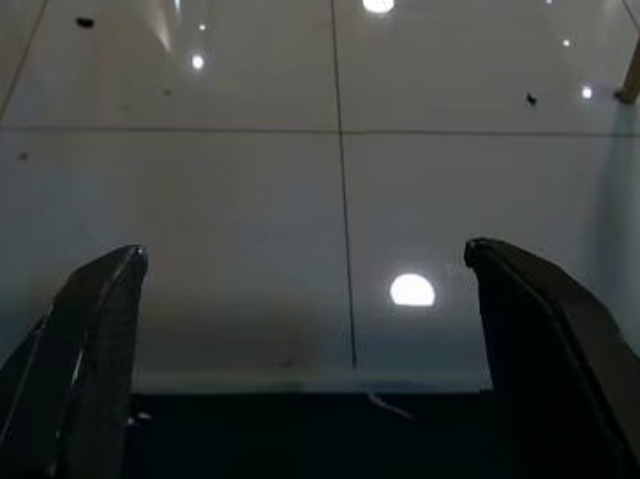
(1) Out of the surface at (x=320, y=198) and the surface at (x=231, y=391), which one is the farther away?
(A) the surface at (x=320, y=198) (B) the surface at (x=231, y=391)
Solution: A
(2) Let me know the depth of the surface at (x=267, y=374).
(A) 925mm (B) 1671mm
Solution: A
(3) Estimate how far the surface at (x=603, y=185) lies from the surface at (x=320, y=198) in the physical scene.
(A) 427mm (B) 899mm
Solution: A
